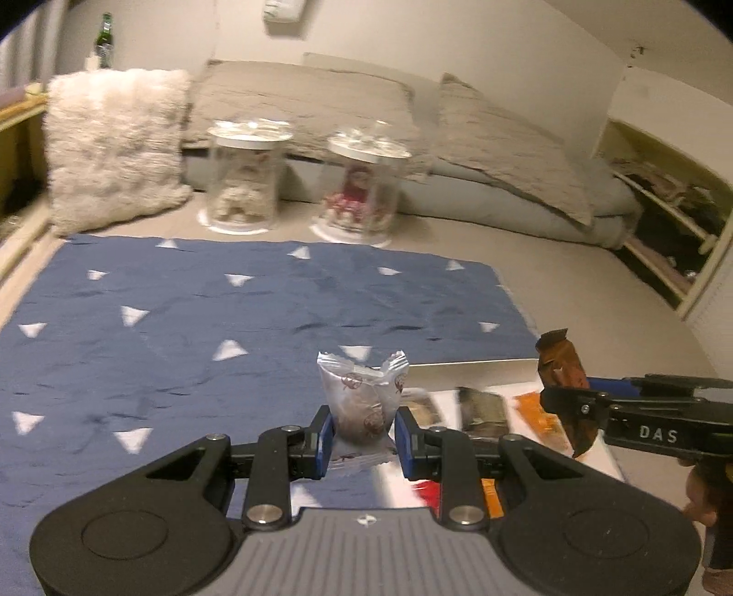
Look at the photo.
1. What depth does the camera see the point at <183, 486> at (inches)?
The depth is 2.6 inches.
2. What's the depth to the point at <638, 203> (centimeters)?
113.6 centimeters.
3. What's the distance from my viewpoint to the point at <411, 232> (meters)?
Close to 0.861 meters.
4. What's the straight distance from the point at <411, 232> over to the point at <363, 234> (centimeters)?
Approximately 18.5 centimeters.
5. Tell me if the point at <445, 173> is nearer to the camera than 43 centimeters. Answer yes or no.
no
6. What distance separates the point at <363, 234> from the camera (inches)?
Its depth is about 28.9 inches.
